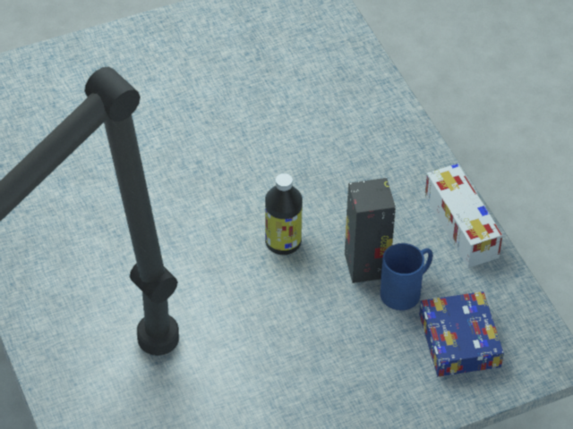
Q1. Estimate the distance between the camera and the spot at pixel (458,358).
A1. 310 cm.

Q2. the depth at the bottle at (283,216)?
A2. 322 cm.

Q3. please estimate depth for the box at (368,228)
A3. 315 cm.

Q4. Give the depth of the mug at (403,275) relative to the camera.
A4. 315 cm.

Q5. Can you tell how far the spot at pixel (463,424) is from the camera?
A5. 307 cm.

